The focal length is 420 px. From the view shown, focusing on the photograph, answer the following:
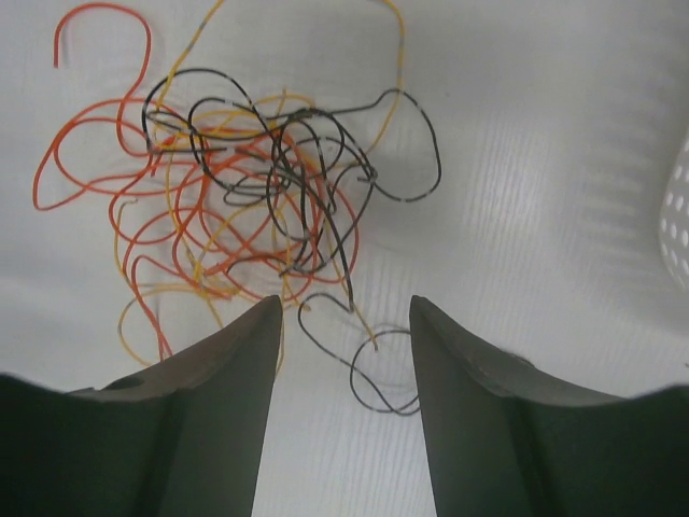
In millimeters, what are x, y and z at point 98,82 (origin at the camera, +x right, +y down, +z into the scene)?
(-139, -98, 234)

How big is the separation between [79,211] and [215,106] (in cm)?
11.2

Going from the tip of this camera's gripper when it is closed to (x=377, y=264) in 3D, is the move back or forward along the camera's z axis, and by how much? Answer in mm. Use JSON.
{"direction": "forward", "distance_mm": 82}

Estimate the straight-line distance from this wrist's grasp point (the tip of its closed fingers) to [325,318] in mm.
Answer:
98

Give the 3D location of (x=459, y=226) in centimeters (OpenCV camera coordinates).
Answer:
(5.9, -1.6, 21.9)

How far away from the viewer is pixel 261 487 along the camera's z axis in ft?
0.934

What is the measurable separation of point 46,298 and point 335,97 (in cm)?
23.1

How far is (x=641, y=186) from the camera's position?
0.661 ft

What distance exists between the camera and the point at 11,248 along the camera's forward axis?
10.68 inches

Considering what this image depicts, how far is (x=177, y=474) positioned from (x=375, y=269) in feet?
0.575

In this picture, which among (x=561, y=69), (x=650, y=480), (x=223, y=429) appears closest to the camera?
(x=650, y=480)

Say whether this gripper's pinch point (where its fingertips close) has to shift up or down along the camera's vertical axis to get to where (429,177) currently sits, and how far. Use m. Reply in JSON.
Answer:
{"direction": "up", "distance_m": 0.059}

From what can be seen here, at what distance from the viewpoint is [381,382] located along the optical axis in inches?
9.82

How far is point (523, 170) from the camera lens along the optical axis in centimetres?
20.8

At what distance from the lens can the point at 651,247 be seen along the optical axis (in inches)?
8.17

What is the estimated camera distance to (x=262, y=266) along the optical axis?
9.59 inches

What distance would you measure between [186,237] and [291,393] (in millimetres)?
115

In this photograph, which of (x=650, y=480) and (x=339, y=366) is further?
(x=339, y=366)

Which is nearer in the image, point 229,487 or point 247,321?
point 229,487

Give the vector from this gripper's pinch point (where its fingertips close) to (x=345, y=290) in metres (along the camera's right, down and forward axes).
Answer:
(0.000, 0.001, 0.089)

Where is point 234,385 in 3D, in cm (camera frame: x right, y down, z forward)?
(-2.5, 2.9, 9.4)

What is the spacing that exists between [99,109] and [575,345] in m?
0.295

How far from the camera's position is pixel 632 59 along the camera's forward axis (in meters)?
0.191

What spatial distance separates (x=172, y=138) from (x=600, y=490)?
0.244m

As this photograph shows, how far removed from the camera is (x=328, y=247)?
233mm

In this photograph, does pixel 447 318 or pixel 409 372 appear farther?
pixel 409 372

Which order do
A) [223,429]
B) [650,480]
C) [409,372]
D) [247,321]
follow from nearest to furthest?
1. [650,480]
2. [223,429]
3. [247,321]
4. [409,372]
